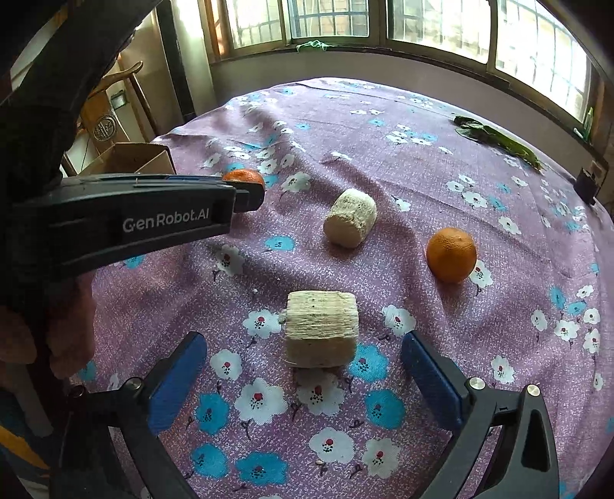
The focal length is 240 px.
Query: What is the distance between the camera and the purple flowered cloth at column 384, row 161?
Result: 21.6 centimetres
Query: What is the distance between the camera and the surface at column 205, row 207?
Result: 7.5 centimetres
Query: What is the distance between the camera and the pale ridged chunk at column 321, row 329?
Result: 9.1 centimetres
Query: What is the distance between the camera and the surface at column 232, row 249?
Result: 14.5 centimetres
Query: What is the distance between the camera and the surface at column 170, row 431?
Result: 8.3 centimetres
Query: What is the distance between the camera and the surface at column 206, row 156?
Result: 25.4 centimetres
